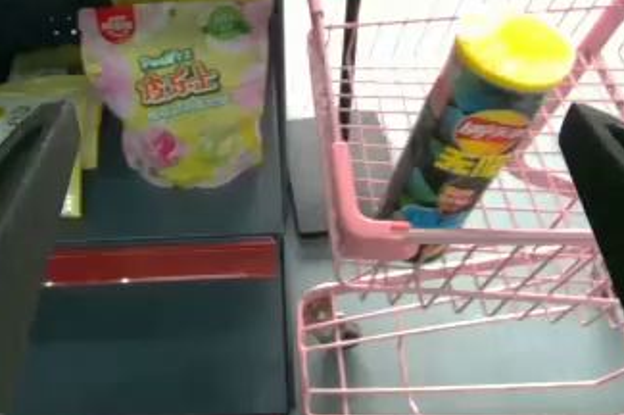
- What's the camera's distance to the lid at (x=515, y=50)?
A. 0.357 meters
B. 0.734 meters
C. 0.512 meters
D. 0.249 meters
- A.
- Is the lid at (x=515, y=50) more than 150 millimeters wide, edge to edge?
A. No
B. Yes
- A.
